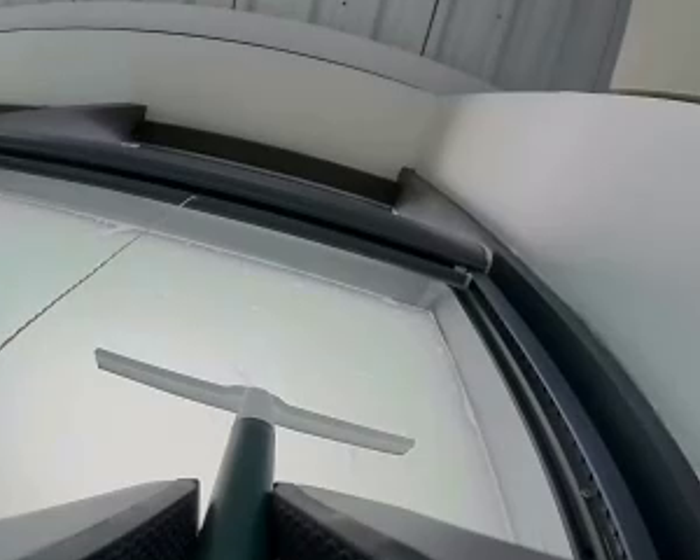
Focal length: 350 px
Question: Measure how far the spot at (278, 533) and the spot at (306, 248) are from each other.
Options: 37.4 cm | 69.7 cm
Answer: 37.4 cm

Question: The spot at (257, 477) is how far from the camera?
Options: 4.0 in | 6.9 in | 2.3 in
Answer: 4.0 in

